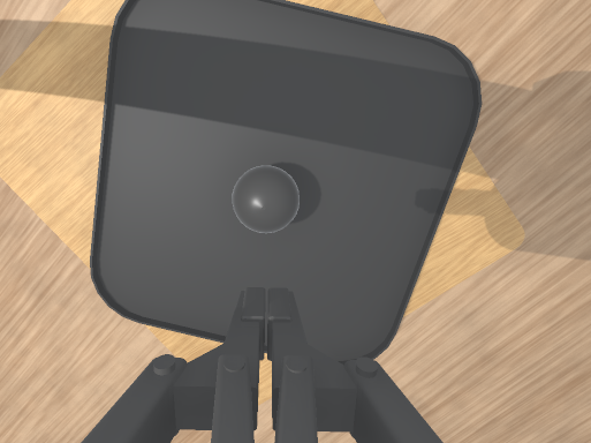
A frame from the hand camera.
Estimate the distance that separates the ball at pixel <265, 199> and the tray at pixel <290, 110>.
88 mm
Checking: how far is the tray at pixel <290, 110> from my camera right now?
282 mm
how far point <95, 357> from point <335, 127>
358 mm
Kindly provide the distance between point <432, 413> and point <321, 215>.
263 mm
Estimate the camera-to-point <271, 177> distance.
253 mm
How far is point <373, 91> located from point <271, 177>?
116 mm
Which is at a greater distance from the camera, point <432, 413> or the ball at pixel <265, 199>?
point <432, 413>
